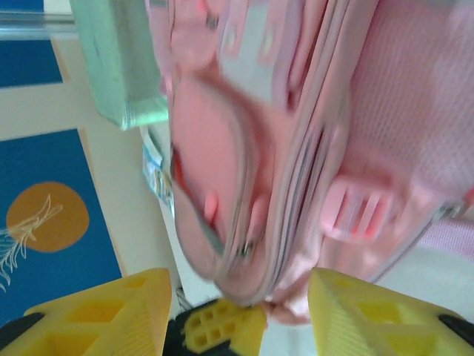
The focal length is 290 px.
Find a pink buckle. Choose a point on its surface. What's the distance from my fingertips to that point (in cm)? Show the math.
Where the fingertips would meet: at (239, 282), depth ≈ 9.4 cm
Pink buckle: at (359, 207), depth ≈ 15.0 cm
Ahead = object depth − fingertip depth = 15.0 − 9.4 = 5.6 cm
Right of the fingertips ≈ 6.3 cm
Down from the fingertips ≈ -1.9 cm
Straight-line distance = √(ahead² + right² + down²) = √(5.6² + 6.3² + (-1.9)²) = 8.6 cm
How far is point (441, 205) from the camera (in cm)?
13.6
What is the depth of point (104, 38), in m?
0.430
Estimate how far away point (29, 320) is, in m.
0.062
